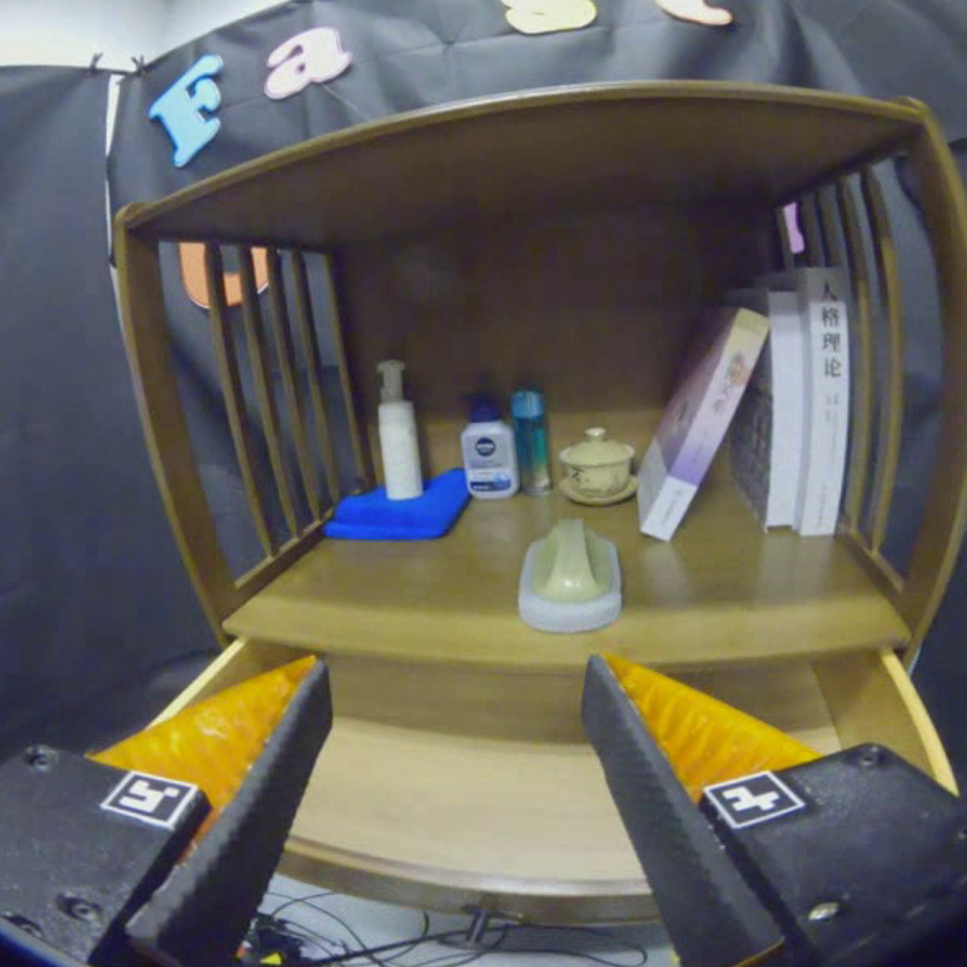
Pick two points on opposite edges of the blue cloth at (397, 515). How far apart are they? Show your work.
Physical size ≈ 16.5 cm
Edges: (325, 533), (468, 498)
Apparent size = sqrt((468 - 325)^2 + (533 - 498)^2) = 147 px
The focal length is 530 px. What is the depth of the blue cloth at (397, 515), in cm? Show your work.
Depth = focal length * physical size / apparent size = 530 * 16.5 / 147 = 59.5 cm
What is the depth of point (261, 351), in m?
0.479
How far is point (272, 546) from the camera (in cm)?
48.1
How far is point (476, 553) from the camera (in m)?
0.491
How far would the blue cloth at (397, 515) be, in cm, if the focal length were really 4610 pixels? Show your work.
Depth = focal length * physical size / apparent size = 4610 * 16.5 / 147 = 517.4 cm
